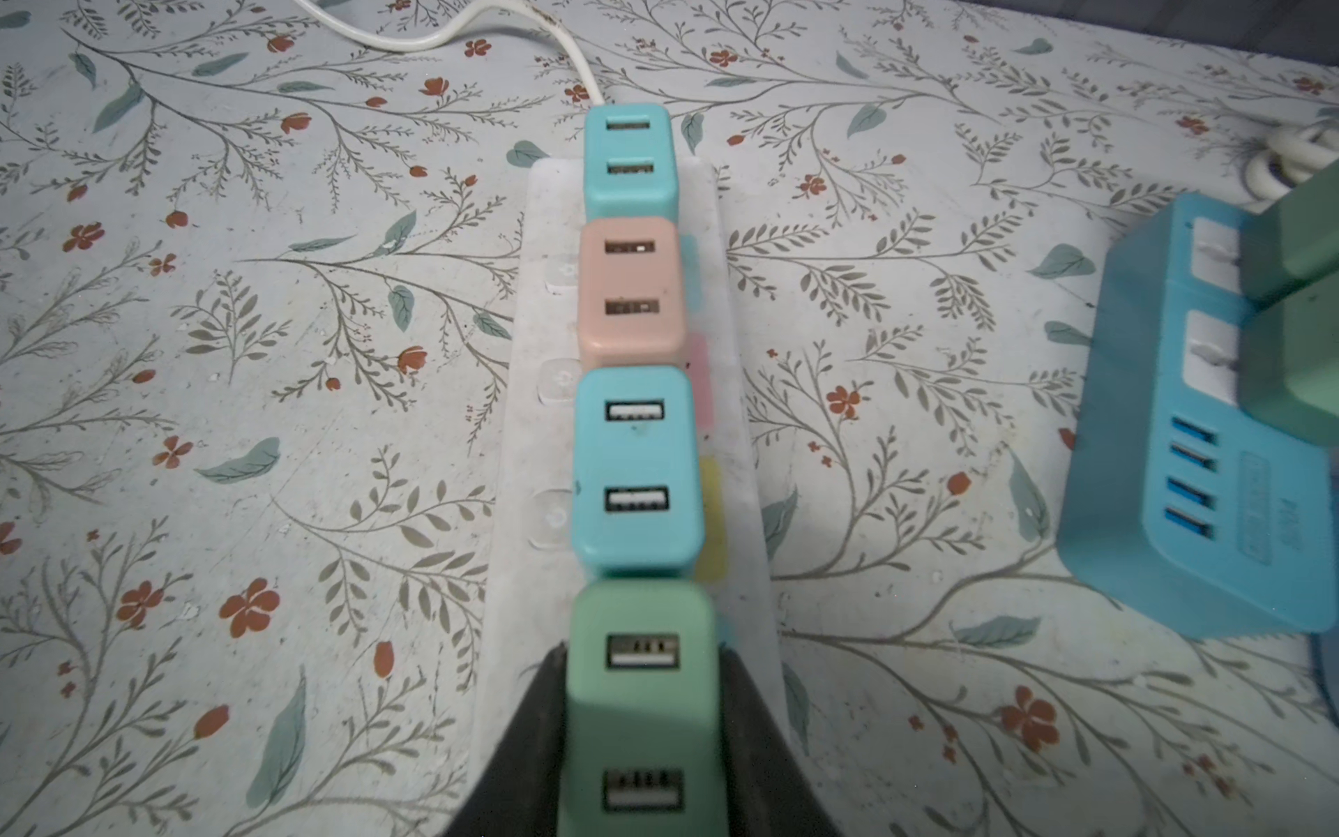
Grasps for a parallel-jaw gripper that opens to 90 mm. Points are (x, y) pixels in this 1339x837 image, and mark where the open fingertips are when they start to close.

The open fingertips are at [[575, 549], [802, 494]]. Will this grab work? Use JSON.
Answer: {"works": false, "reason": "off_balance"}

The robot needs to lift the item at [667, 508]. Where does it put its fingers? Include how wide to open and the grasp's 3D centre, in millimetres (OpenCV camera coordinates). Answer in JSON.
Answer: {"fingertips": [[550, 352], [715, 349]], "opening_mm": 49, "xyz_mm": [-4, -16, 139]}

